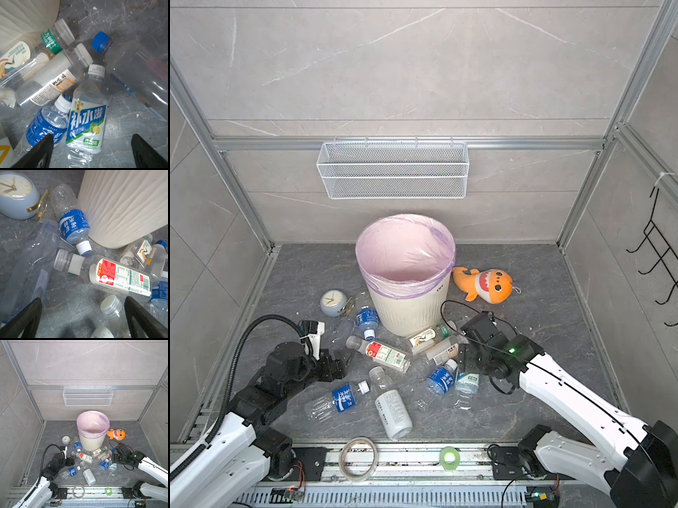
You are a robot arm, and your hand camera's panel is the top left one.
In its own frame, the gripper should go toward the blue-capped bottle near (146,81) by 3.1 inches right and 1.2 inches up.
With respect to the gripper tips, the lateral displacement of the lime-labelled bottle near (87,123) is 0.2 inches left.
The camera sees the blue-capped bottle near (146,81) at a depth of 5.3 inches.
